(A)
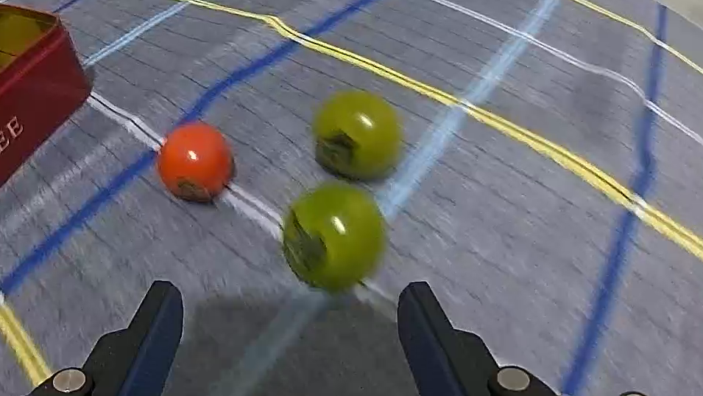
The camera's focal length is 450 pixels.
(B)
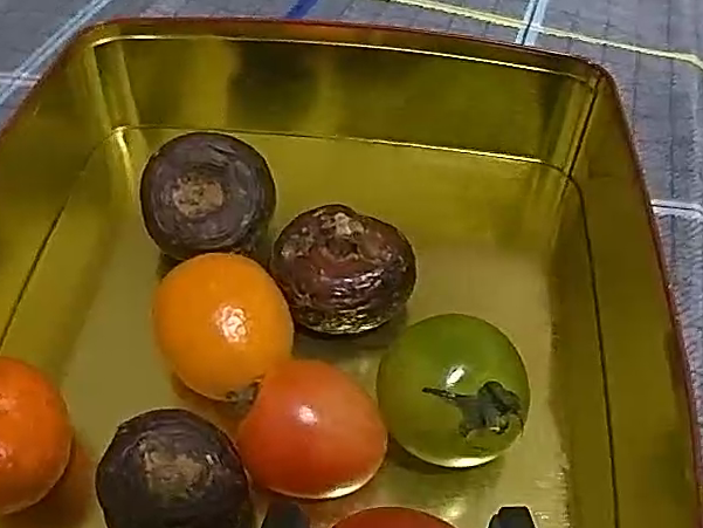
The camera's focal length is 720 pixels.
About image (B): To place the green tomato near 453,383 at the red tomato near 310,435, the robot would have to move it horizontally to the left in the image.
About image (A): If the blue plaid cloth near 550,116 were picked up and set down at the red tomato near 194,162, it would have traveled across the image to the left.
